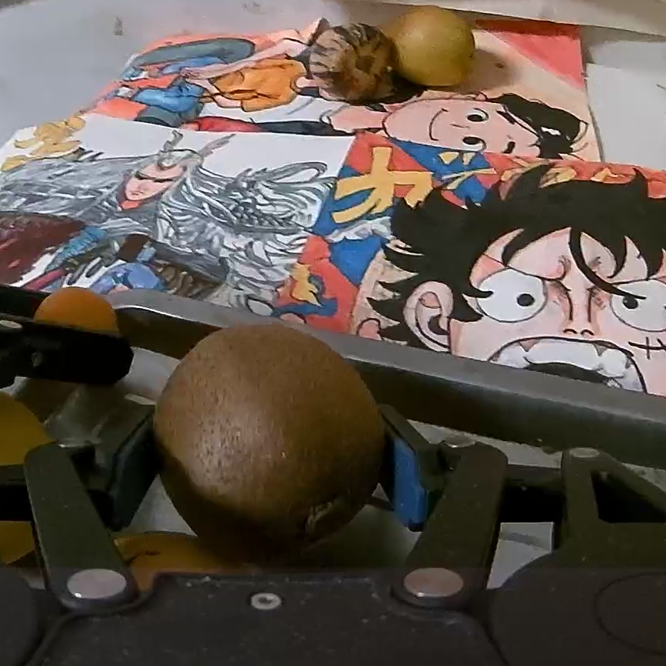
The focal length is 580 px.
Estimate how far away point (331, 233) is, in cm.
26.1
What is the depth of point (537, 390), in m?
0.167
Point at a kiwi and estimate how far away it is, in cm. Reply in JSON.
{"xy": [266, 424], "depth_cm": 10.8}
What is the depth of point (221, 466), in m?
0.107
